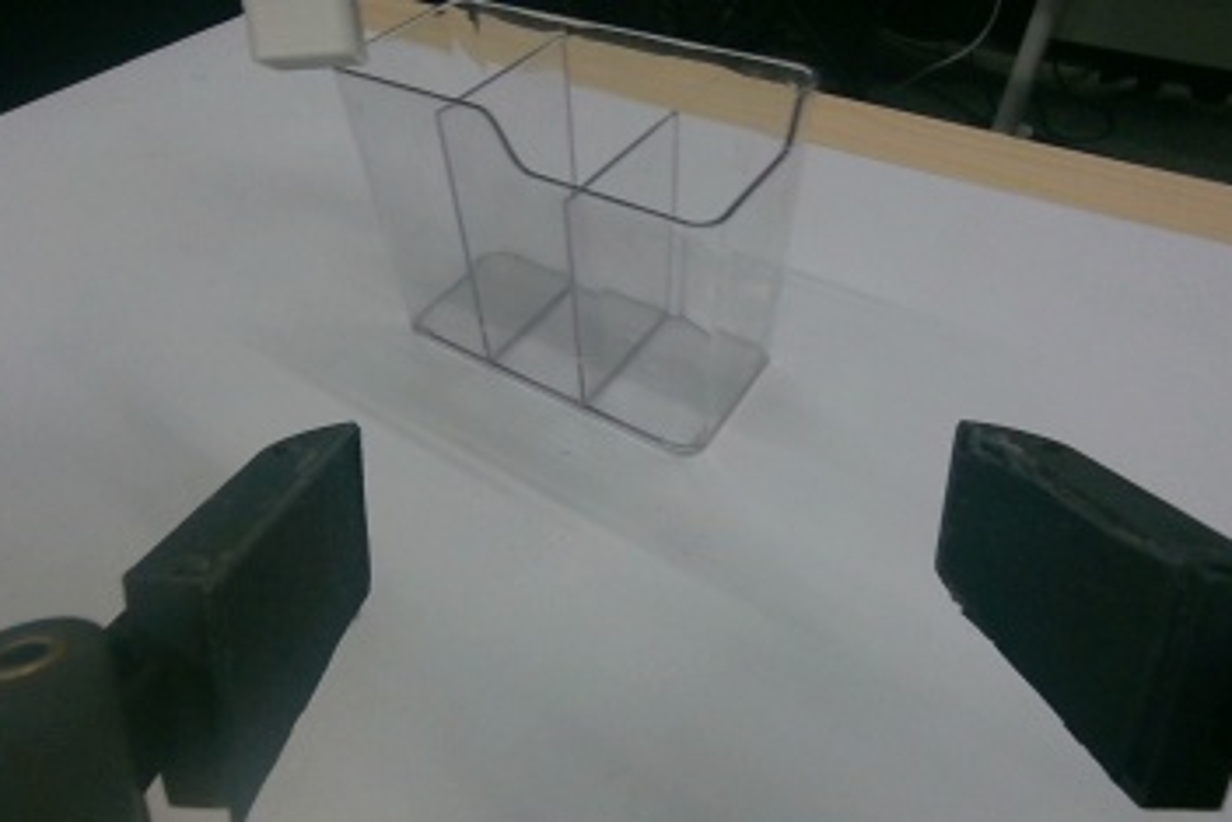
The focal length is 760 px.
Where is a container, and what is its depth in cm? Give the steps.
Position in the image: (575, 148)
Edge pixels: (372, 184), (783, 267)
Size in pixels = √((783 − 372)² + (267 − 184)²) = 419 px
Actual size ≈ 13.1 cm
Distance = focal length × actual size ÷ size in pixels = 760 × 13.1 ÷ 419 = 23.8 cm
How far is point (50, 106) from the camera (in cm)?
45.0
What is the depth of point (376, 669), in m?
0.201
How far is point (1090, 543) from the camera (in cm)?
7.3
